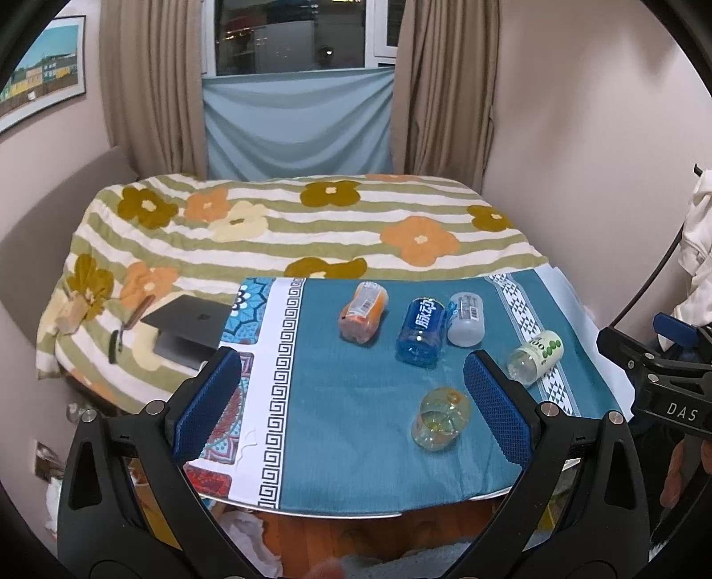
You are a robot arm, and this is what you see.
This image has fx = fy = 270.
Relative to the camera, the blue tablecloth seen at (356,401) sits at a depth of 0.353m.
Weighing the laptop seen at (187,325) against the spot at pixel (407,128) for camera distance, the nearer is the laptop seen at (187,325).
The blue tablecloth seen at (356,401) and the flowered quilt seen at (289,232) sit about 0.740m from each other.
From where the picture was taken, the flowered quilt seen at (289,232) is about 0.973m away.
As far as I can tell, the spot at pixel (505,227) is 1.004m from the camera.
Of the spot at pixel (364,50) and the spot at pixel (380,398), the shallower in depth is the spot at pixel (380,398).
